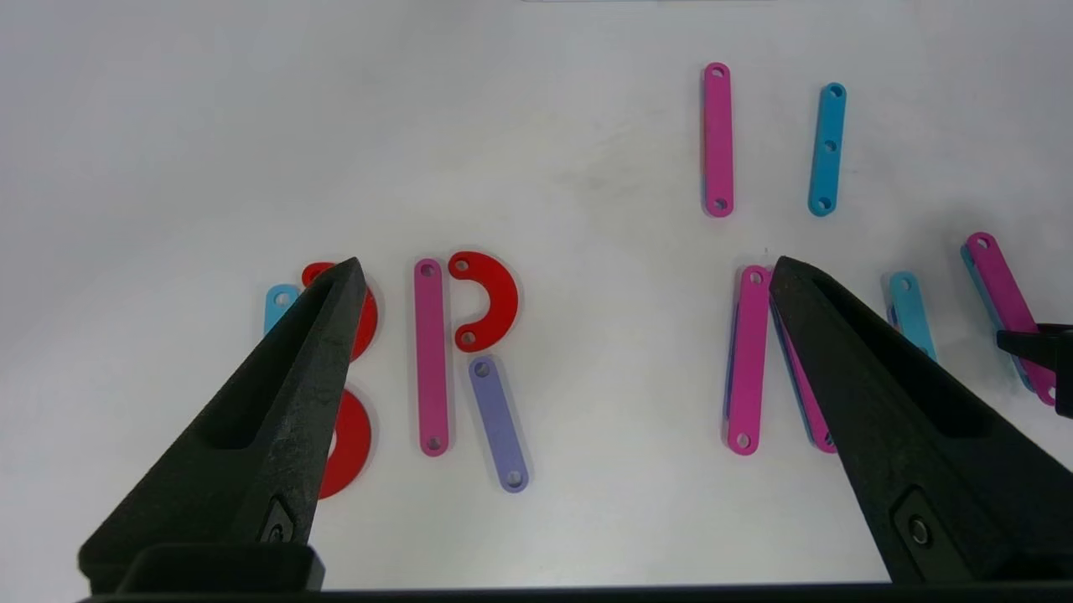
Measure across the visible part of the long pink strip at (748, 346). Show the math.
Real span ~ 13.0 cm
Opposite edges: (741, 454), (755, 265)
Apparent span = sqrt((755 - 741)**2 + (454 - 265)**2) = 190 px
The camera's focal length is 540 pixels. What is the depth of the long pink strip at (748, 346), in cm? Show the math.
Depth = focal length * real span / apparent span = 540 * 13.0 / 190 = 36.9 cm
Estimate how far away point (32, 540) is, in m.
0.310
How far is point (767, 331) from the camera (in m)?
0.369
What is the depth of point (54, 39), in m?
0.400
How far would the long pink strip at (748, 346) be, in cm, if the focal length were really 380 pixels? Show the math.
Depth = focal length * real span / apparent span = 380 * 13.0 / 190 = 26.0 cm
